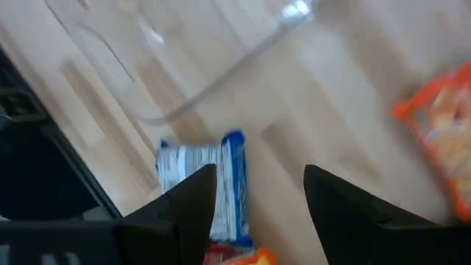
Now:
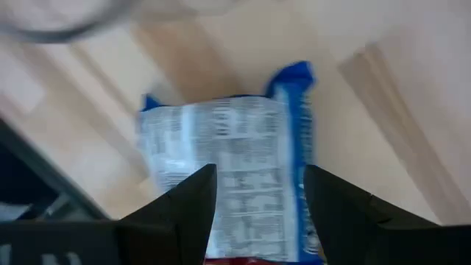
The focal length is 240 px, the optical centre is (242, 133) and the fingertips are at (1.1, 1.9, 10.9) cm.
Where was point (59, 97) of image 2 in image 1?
[114, 141]
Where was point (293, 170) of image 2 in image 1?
[234, 181]
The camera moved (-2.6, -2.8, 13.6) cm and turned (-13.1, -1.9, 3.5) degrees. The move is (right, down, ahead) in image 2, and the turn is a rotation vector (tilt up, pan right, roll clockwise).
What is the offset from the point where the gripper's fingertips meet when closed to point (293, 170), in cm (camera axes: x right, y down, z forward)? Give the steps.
In image 1: (234, 181)
Lens distortion: small
Without the rotation = (234, 181) rotated by (13.1, 1.9, -3.5) degrees = (243, 126)
Shift in x = 243 - 293 = -50 px
Pixels from centre = 243 - 242 = 1 px
Depth = (focal length × move right - pixels from centre × move ahead) / shift = (240 × (-2.6) - 1 × 13.6) / (-50) = (-624 - 13.6) / (-50) = -637.6 / (-50) = 12.8 cm
Right of the camera = (x - centre x) × depth / focal length = (293 - 242) × 12.8 / 240 = 2.7 cm
Down from the camera = (y - centre y) × depth / focal length = (170 - 133) × 12.8 / 240 = 2.0 cm
From the fingertips = (right, down, depth) - fingertips = (2.7, 2.0, 12.8) - (1.1, 1.9, 10.9) = (1.6, 0.1, 1.9) cm
Between the fingers? no
